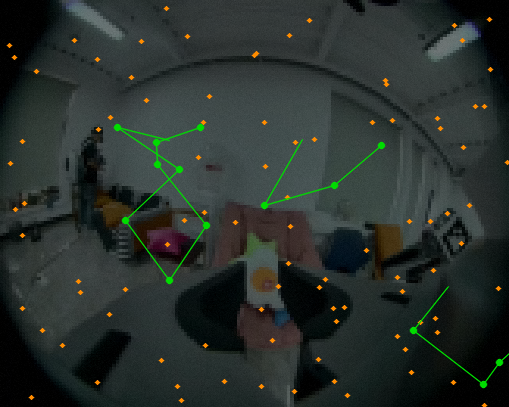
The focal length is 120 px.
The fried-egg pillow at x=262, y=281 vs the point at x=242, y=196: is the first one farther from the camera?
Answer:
no
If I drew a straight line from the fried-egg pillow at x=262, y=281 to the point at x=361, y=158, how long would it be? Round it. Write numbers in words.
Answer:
one hundred seventy-eight centimetres
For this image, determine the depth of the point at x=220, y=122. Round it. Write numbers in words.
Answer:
one hundred twenty centimetres
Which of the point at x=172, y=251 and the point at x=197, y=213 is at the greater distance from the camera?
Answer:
the point at x=197, y=213
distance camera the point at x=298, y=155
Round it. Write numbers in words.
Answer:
one hundred twenty-two centimetres
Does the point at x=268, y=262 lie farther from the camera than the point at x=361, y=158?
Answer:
no
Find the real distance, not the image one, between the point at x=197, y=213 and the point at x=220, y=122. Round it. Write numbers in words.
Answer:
one hundred seven centimetres
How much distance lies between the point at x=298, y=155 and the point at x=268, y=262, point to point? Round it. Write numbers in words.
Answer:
one hundred eleven centimetres
